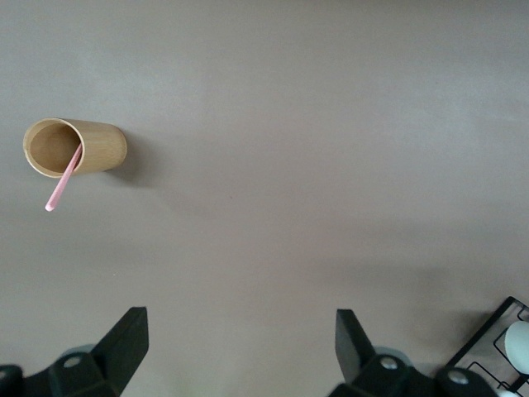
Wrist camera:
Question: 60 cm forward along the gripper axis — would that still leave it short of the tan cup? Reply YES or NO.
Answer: NO.

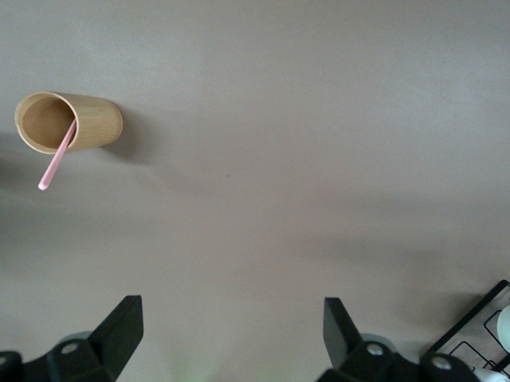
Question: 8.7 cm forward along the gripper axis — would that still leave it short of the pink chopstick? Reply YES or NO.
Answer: YES.

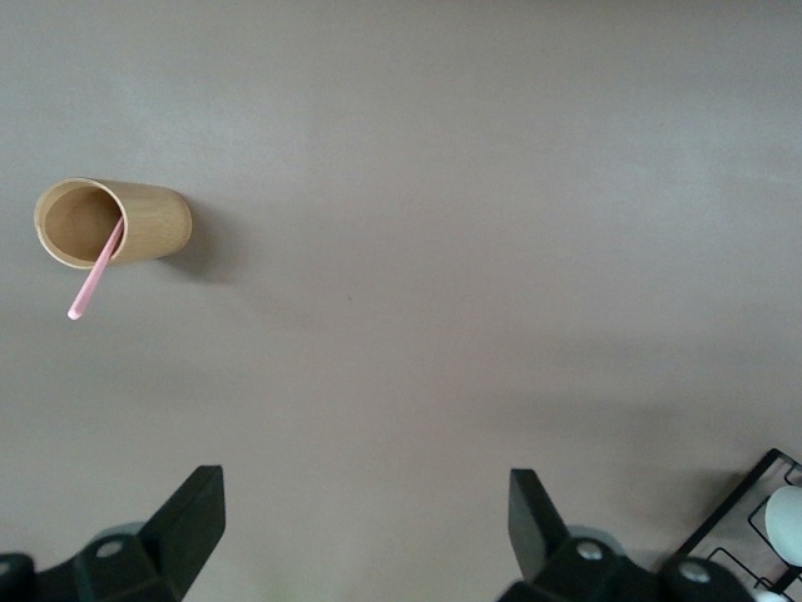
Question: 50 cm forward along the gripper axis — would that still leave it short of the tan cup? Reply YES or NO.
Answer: NO.

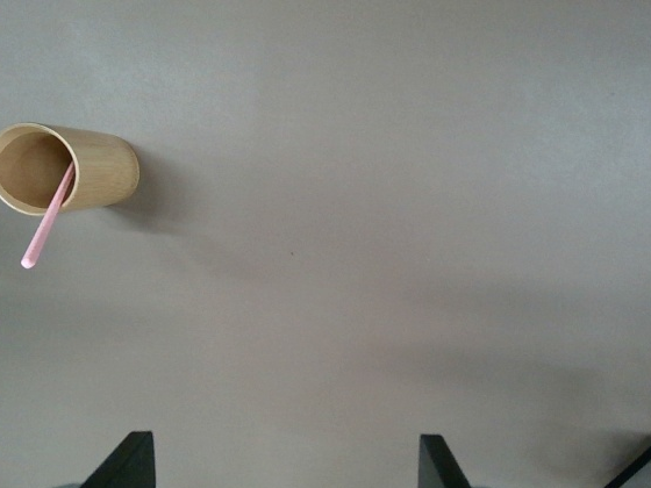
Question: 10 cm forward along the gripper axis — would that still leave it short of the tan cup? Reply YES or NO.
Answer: YES.

